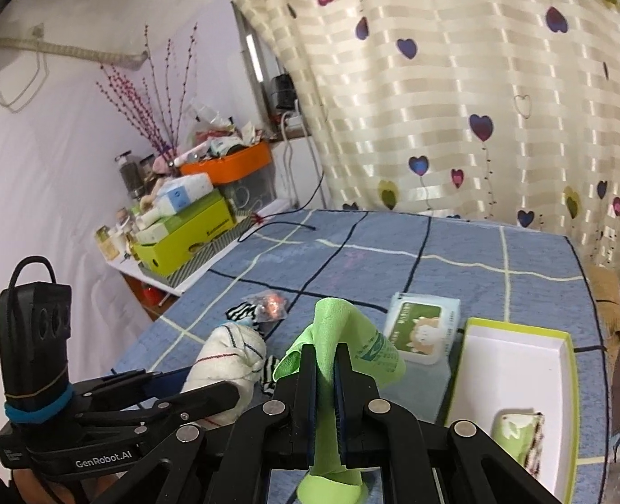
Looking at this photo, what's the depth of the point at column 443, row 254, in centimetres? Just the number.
47.1
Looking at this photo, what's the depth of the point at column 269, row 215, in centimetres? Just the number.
80.6
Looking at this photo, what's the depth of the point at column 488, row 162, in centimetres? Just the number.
53.2
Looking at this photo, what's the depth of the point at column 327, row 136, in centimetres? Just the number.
63.6
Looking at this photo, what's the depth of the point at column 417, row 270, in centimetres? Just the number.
45.2
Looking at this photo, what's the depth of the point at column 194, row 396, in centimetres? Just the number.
13.7
